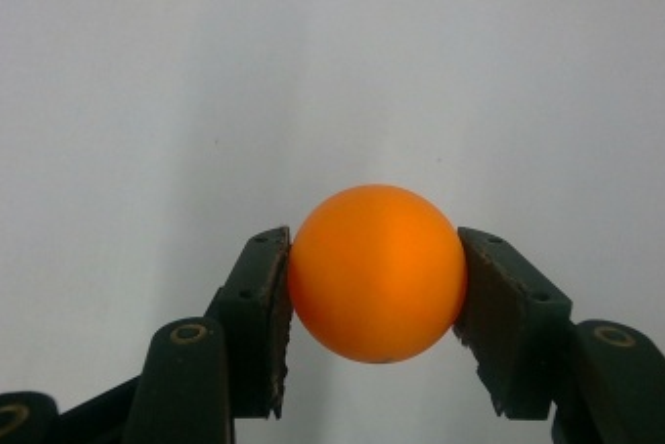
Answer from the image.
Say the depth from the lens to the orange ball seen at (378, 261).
It's roughly 7.4 cm from the lens.
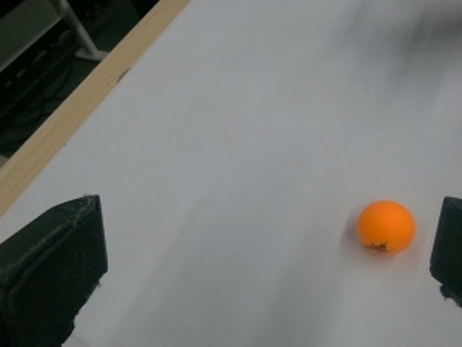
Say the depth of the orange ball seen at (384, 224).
It's roughly 23.5 cm from the lens.
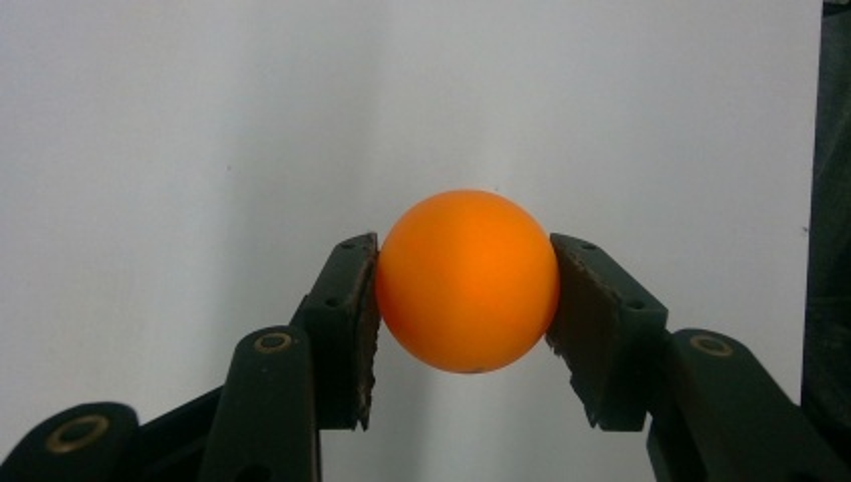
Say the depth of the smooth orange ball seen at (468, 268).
It's roughly 7.4 cm from the lens.
